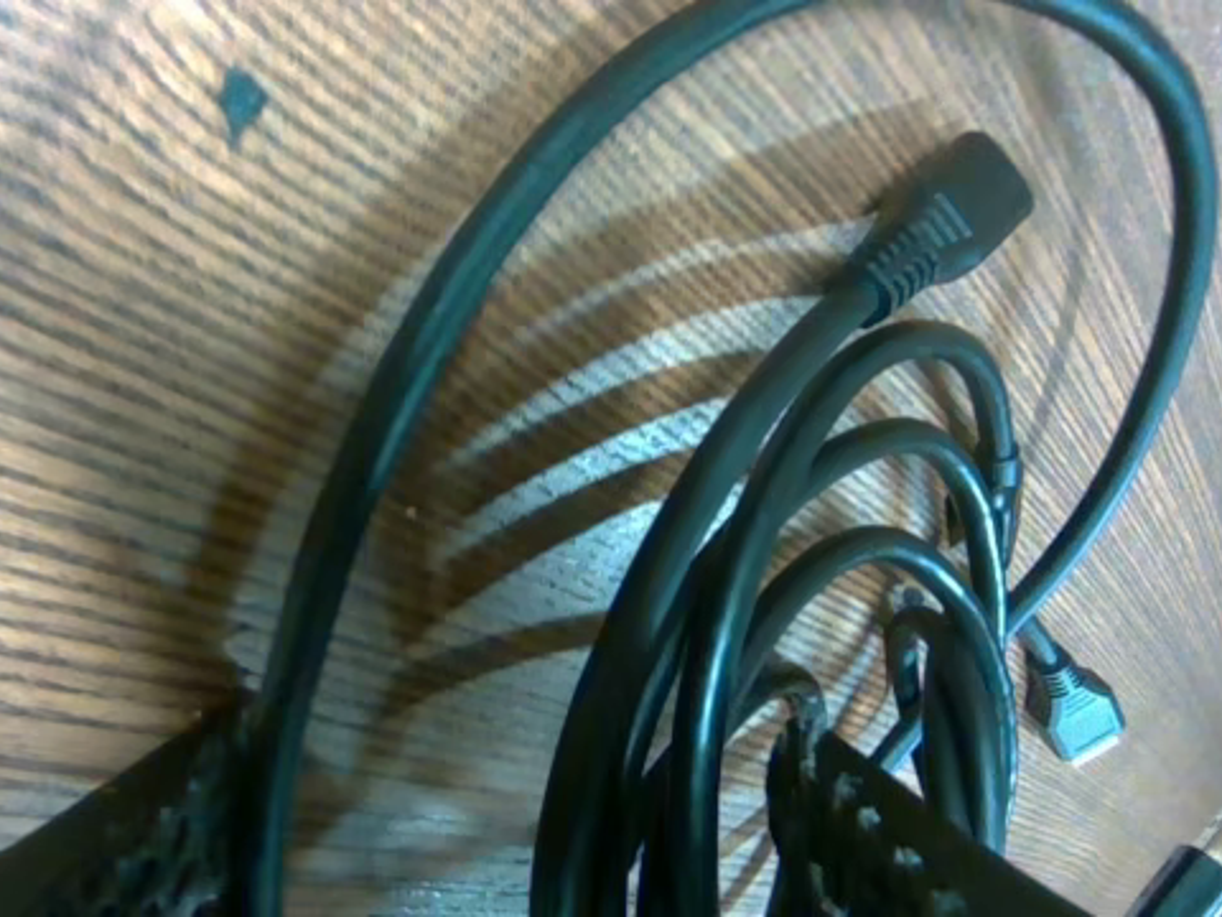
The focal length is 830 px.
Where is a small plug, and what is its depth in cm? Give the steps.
Location: (1073, 709)
Edge pixels: (1037, 722), (1101, 680)
Apparent size = sqrt((1101 - 1037)^2 + (722 - 680)^2) = 77 px
Physical size ≈ 1.9 cm
Depth = focal length * physical size / apparent size = 830 * 1.9 / 77 = 20.5 cm
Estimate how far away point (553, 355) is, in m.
0.100
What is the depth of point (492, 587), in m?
0.108
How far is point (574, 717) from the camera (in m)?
0.091
